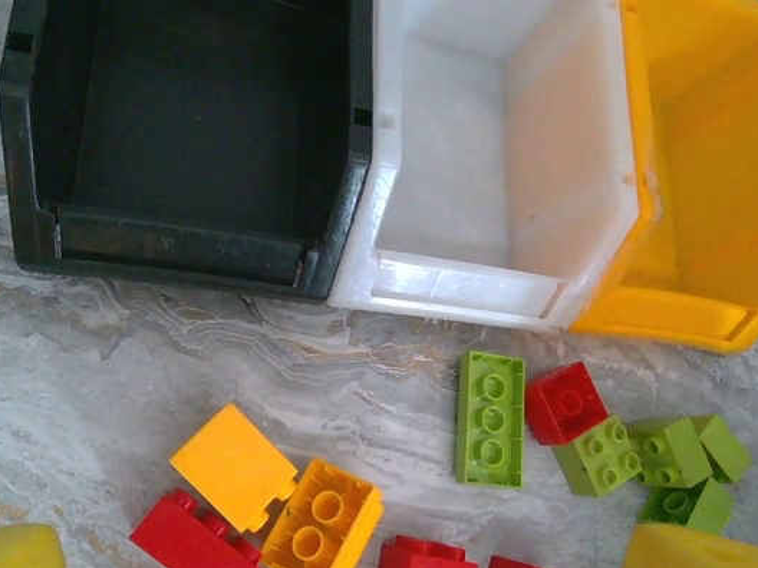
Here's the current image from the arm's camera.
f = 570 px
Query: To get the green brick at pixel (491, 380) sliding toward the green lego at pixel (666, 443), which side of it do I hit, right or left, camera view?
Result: left
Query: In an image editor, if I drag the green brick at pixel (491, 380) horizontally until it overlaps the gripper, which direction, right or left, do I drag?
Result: left
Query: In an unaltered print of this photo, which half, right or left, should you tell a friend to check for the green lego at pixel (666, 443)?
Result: right
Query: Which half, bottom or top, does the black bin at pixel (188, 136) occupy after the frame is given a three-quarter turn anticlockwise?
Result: top
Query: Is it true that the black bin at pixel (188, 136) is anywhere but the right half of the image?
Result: yes
